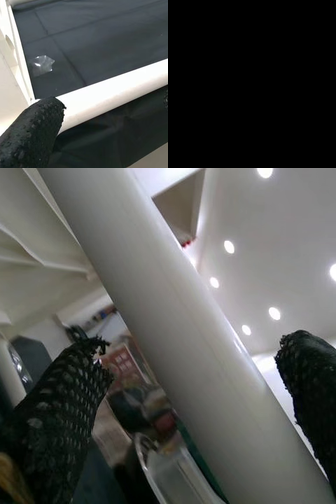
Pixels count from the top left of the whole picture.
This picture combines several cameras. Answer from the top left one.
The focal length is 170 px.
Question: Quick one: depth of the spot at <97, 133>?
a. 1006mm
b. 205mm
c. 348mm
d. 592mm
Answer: b. 205mm

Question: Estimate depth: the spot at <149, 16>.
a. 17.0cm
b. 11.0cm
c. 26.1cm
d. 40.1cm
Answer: d. 40.1cm

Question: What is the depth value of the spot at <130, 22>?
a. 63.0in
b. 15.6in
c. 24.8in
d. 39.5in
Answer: b. 15.6in

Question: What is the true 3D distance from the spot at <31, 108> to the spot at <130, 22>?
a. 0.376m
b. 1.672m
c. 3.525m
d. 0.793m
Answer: a. 0.376m

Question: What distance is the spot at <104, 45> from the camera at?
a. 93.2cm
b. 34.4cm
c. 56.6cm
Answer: b. 34.4cm

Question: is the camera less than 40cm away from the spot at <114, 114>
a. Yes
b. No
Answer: a. Yes

